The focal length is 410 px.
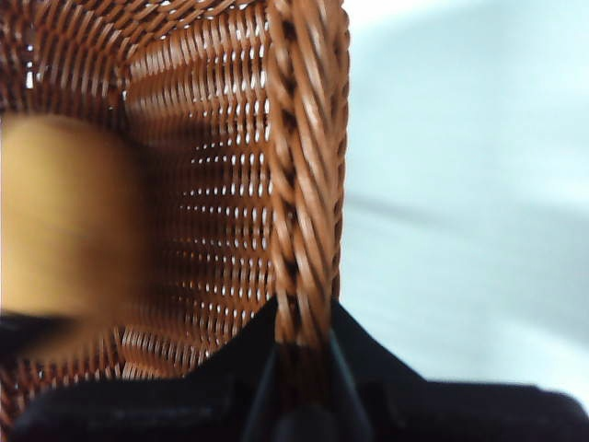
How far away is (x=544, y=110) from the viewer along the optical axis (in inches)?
9.95

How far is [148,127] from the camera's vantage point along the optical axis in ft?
0.703

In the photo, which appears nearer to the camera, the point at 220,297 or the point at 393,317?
the point at 220,297

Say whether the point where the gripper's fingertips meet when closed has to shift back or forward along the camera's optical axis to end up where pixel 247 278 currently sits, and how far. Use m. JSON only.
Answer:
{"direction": "forward", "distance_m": 0.053}

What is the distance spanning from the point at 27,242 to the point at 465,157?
24.9cm

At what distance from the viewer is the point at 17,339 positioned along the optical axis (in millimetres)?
174

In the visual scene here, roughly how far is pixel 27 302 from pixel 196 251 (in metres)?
0.071

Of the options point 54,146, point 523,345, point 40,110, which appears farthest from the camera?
point 523,345

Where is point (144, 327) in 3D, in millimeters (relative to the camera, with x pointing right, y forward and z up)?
(-80, 212, -55)

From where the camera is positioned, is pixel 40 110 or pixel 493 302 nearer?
pixel 40 110

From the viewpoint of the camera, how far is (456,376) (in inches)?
9.88

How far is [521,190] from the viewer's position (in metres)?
0.251

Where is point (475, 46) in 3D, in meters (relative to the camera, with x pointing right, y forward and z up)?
(0.118, 0.284, 0.118)

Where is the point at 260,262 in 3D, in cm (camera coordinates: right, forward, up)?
(-1.7, 17.2, -1.8)

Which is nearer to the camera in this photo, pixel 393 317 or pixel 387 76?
pixel 393 317

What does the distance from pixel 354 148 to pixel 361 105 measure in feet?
0.115

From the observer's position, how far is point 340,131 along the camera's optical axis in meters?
0.102

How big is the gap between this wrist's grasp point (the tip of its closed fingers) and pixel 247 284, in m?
0.058

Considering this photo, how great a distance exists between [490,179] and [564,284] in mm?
74

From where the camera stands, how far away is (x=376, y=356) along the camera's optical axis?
8.8 centimetres

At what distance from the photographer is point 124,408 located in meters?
0.054

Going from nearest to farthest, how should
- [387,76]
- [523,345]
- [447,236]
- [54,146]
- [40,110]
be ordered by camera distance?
1. [54,146]
2. [40,110]
3. [523,345]
4. [447,236]
5. [387,76]

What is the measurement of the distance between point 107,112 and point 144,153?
33 millimetres

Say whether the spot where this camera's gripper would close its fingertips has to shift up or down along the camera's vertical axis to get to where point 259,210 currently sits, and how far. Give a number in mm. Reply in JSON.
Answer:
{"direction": "up", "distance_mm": 34}

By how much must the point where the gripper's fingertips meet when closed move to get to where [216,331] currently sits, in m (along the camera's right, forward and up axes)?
(-0.039, 0.061, -0.020)

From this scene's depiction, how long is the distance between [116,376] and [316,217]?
181mm

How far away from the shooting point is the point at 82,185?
0.614 ft
